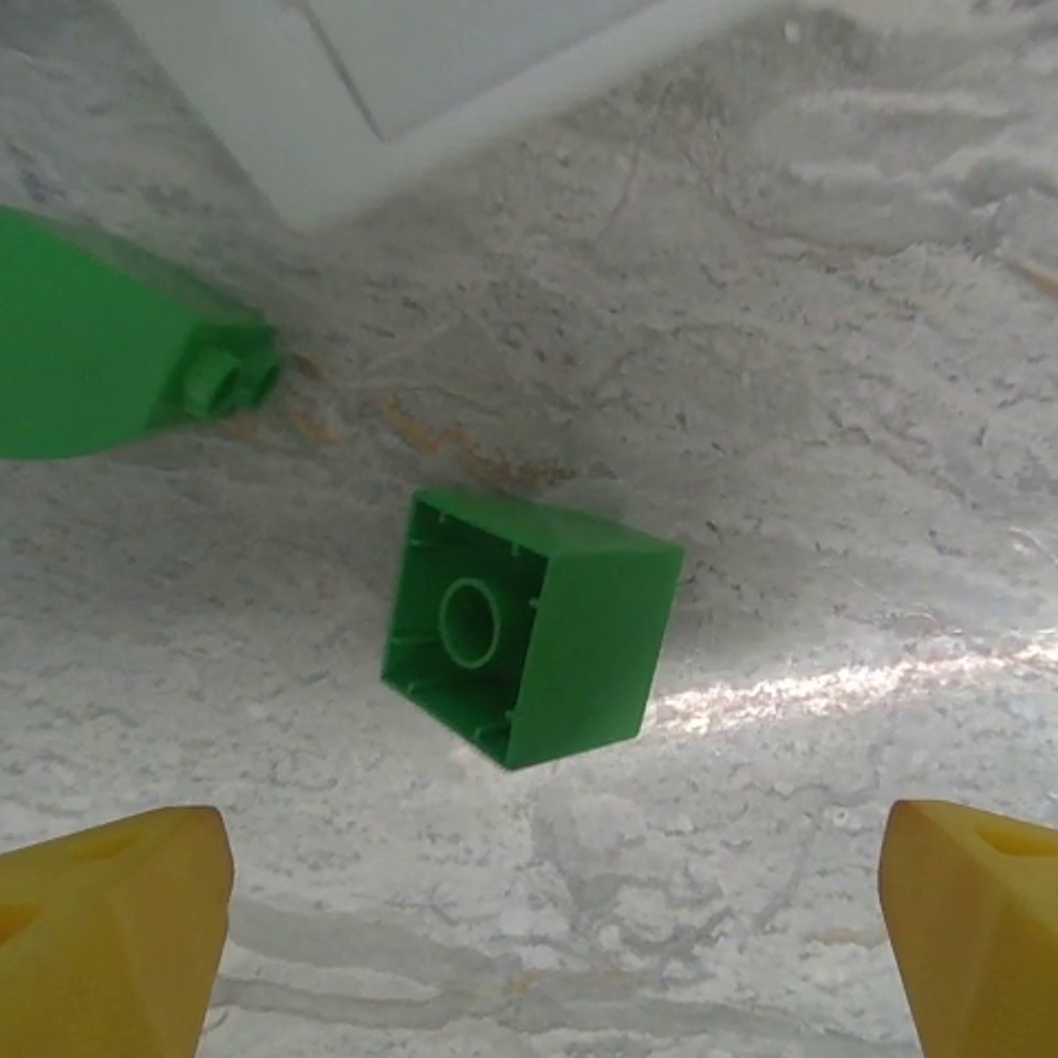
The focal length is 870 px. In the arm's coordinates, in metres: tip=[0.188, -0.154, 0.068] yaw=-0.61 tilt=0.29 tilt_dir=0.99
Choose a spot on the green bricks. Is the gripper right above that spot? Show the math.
Green bricks: pixel (530, 624)
Going straight down, the gripper lands at: (553, 756)
Error right in the picture ≈ -0.003 m
Error up in the picture ≈ 0.017 m
Picture right, in the arm's axes = (cos(yaw), sin(yaw)) = (cos(-0.61), sin(-0.61)) = (0.820, -0.573)
Picture up, in the arm's axes = (-sin(yaw), cos(yaw)) = (0.573, 0.820)
Move = error right × picture right + error up × picture up = -0.003 × (0.820, -0.573) + 0.017 × (0.573, 0.820) = (0.007, 0.016) m
Target = tip + move = (0.188, -0.154) + (0.007, 0.016) = (0.195, -0.138) m
Length of the move = √(0.007² + 0.016²) = 0.017 m
Lined up (within 0.02 m)? 0.017 < 0.02, so yes
